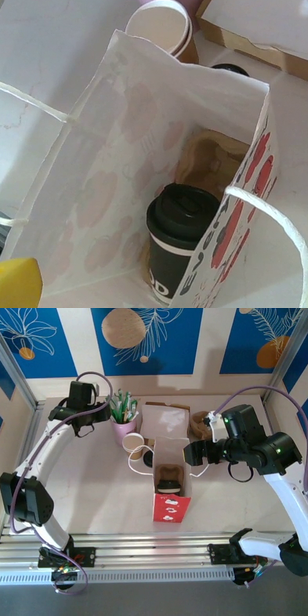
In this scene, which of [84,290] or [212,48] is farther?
[212,48]

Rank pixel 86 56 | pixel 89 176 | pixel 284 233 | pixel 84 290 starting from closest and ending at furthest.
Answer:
pixel 89 176 → pixel 84 290 → pixel 284 233 → pixel 86 56

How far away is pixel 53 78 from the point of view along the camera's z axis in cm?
59.2

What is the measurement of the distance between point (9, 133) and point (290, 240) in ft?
1.708

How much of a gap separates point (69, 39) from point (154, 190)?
0.383 m

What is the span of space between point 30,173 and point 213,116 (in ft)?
1.297

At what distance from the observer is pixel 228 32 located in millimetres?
413

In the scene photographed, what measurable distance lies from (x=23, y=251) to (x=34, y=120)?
40.3 cm

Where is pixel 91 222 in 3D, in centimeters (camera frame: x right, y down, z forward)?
(-5.8, 6.4, 29.0)

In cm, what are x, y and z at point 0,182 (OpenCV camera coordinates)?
(-28.2, 5.2, 58.2)

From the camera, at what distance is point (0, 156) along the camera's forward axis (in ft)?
1.958

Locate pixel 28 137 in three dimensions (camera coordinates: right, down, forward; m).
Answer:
(-0.229, -0.030, 0.581)

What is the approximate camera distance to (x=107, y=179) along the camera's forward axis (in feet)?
0.945

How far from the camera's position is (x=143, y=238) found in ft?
1.309

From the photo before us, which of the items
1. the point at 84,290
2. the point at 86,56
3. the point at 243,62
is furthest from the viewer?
the point at 86,56

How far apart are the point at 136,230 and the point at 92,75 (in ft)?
1.006

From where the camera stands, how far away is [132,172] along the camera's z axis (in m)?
0.315

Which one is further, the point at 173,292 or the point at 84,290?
the point at 173,292

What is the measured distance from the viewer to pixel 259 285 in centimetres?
37.2

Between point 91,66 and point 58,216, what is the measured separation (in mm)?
374

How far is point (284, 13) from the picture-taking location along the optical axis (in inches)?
16.21

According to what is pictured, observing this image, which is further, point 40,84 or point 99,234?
point 40,84

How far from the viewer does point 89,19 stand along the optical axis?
1.941 ft
